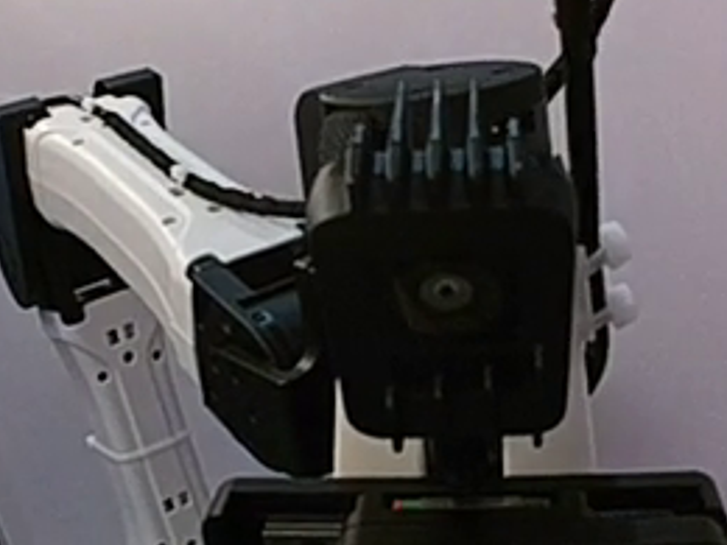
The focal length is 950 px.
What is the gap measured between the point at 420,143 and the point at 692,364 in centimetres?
71.3

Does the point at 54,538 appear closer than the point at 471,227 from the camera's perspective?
No

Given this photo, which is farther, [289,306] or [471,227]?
[289,306]

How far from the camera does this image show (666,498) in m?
0.17

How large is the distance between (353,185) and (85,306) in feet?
1.34

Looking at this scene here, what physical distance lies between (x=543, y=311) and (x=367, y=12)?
62.5 centimetres

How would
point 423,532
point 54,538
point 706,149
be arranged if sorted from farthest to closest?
point 54,538, point 706,149, point 423,532

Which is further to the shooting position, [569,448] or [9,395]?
[9,395]

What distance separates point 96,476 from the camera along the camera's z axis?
80.0cm

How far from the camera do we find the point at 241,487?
0.597ft

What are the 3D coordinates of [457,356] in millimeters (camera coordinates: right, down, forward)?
(13, 12, 133)

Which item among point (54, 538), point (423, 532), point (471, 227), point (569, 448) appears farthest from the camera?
point (54, 538)

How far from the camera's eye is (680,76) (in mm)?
726

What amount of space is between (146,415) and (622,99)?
44.4 centimetres

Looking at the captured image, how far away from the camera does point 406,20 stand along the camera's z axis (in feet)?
2.36

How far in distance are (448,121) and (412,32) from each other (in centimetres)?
62.2

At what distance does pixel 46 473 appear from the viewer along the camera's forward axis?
79.8 centimetres

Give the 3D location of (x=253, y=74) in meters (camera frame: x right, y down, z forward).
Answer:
(-0.086, -0.154, 0.726)

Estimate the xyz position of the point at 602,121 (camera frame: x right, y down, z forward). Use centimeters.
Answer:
(18.9, -12.1, 73.3)

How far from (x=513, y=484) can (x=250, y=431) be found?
0.13 metres

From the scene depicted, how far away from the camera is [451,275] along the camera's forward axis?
0.12 m

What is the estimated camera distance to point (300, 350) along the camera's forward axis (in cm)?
27.7

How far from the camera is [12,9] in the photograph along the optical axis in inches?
27.98
